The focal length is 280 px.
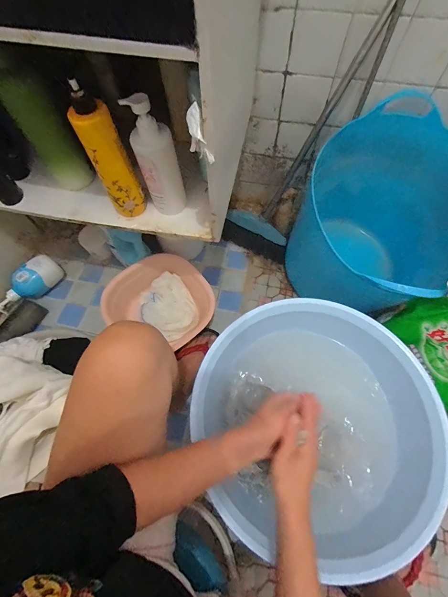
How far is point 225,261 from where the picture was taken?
37.52 inches

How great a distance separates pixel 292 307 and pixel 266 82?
0.57m

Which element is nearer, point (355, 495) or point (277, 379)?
point (355, 495)

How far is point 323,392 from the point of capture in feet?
1.85

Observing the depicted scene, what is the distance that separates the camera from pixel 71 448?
32.8 cm

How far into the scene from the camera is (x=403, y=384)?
1.553 ft

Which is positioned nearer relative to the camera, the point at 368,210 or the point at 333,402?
the point at 333,402

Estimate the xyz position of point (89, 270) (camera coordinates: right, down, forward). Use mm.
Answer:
(-437, -92, 896)

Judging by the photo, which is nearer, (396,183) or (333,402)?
(333,402)

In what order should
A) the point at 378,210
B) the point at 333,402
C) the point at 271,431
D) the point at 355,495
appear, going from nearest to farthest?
the point at 271,431
the point at 355,495
the point at 333,402
the point at 378,210

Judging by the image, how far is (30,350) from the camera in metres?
0.62

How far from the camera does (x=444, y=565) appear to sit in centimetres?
59.8

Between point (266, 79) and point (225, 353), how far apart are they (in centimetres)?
66.2

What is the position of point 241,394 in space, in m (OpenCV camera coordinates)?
(0.033, 0.184, 0.529)

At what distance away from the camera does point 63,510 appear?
0.48m

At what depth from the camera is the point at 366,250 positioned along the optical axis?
836 mm

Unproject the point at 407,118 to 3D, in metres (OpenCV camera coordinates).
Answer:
(0.447, -0.440, 0.676)

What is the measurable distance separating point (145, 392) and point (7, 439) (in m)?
0.31

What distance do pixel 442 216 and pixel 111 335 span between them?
81.7 cm

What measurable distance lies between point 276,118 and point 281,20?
202 millimetres

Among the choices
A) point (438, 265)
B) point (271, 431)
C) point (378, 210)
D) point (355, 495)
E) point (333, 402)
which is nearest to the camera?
point (271, 431)

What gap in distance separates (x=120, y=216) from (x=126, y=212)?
0.02m

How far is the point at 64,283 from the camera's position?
35.01 inches
